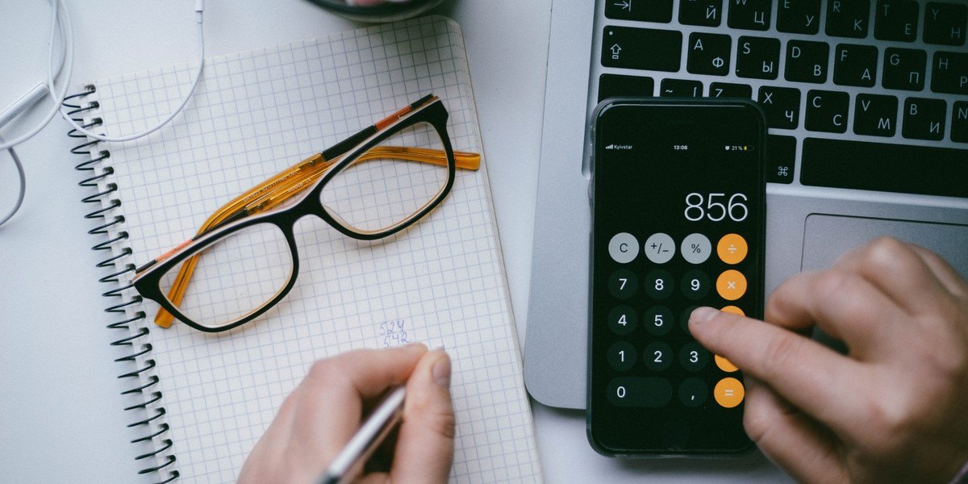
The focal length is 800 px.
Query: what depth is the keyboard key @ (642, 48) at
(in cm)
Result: The camera is 30.6cm from the keyboard key @ (642, 48).
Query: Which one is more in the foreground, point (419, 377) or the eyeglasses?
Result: Closer: point (419, 377)
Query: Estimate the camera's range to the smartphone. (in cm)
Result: 31.3cm, roughly.
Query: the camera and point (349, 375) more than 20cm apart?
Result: Yes
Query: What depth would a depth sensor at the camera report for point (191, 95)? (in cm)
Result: It's about 32.7cm away.
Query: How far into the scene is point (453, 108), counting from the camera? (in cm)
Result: 32.8cm.
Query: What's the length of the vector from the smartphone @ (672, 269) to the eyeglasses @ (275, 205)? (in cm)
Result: Approximately 16.3cm.
